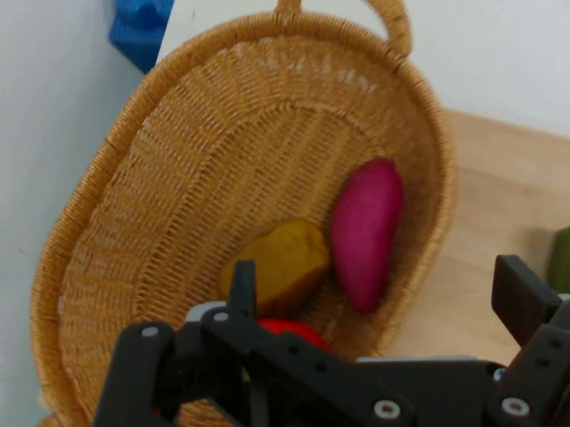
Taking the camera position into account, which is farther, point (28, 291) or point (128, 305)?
point (28, 291)

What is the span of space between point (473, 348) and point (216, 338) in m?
0.31

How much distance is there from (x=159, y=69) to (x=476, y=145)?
0.26m

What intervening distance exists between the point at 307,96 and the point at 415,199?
0.13 metres

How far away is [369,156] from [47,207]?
41.0 centimetres

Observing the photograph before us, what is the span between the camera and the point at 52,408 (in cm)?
38.4

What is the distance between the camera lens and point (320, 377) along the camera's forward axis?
105 mm

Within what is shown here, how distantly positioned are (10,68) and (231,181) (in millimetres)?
302

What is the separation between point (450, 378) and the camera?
11.2cm

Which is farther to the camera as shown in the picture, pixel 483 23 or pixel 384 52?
pixel 483 23

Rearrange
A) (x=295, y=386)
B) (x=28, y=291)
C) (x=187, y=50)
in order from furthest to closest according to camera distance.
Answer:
(x=28, y=291), (x=187, y=50), (x=295, y=386)

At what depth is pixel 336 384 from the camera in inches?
4.01

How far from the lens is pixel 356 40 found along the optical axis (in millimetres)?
395

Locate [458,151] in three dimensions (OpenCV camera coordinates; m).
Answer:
(0.137, -0.049, 0.429)

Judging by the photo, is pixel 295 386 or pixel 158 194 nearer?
pixel 295 386

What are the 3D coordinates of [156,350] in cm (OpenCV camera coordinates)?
(-2.9, 3.1, 12.1)

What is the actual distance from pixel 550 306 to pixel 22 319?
0.62m

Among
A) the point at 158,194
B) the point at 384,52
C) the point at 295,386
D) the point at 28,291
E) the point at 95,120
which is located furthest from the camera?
the point at 95,120

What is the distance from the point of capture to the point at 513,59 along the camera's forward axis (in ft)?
1.46

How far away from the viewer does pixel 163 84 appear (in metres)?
0.44

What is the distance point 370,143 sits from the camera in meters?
0.44

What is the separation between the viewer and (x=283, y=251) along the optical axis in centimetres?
38.7

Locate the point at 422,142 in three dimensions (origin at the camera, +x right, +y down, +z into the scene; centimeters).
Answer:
(10.0, -5.1, 39.3)
